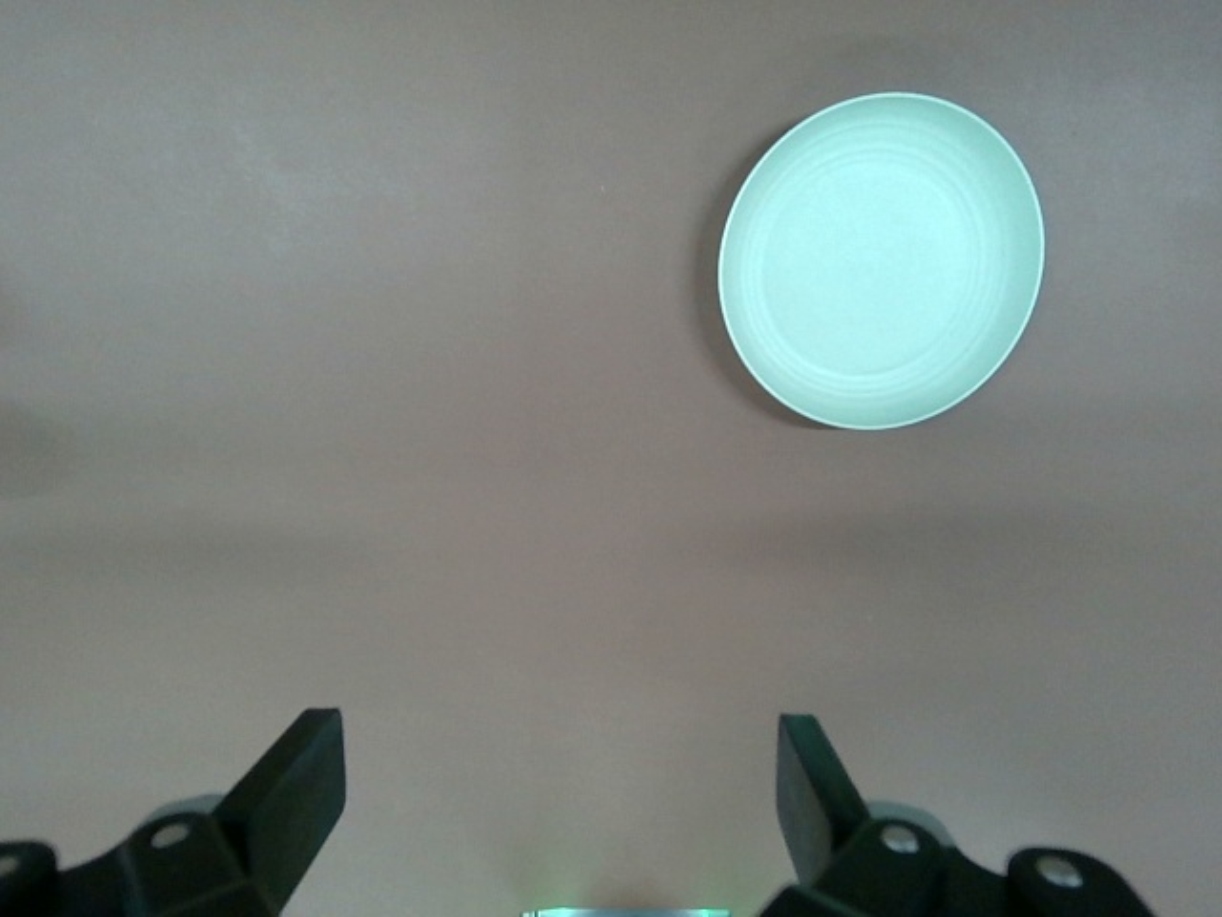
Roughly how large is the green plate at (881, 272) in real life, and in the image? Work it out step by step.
True span ≈ 22.4 cm
Edge pixels: (882, 94), (882, 426)
Span in pixels = 426 − 94 = 332 px
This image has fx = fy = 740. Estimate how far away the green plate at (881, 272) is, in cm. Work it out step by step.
Depth = focal length × true span / span in pixels = 740 × 22.4 / 332 = 49.9 cm
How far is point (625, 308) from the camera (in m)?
0.534
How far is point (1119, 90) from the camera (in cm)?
49.5
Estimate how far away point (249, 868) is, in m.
0.112
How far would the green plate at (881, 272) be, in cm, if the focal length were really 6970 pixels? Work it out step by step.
Depth = focal length × true span / span in pixels = 6970 × 22.4 / 332 = 470.3 cm
